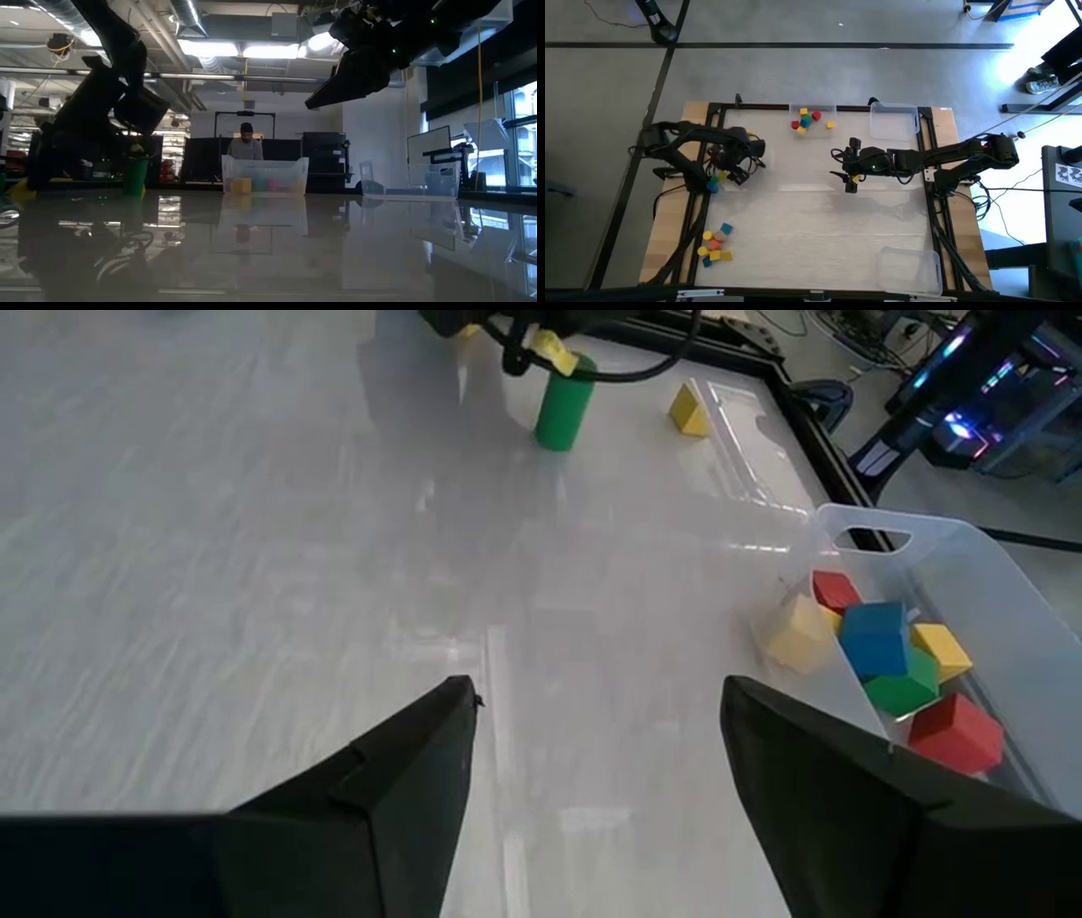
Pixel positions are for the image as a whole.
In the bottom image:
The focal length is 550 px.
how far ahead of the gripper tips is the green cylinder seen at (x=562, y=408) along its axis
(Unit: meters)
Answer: Approx. 0.312 meters.
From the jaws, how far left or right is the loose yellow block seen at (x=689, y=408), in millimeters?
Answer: Best guess: 113 millimeters to the right.
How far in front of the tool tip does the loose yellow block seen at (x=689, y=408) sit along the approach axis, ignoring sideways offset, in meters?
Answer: Still 0.396 meters.
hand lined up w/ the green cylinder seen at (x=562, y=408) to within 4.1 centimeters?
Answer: No.
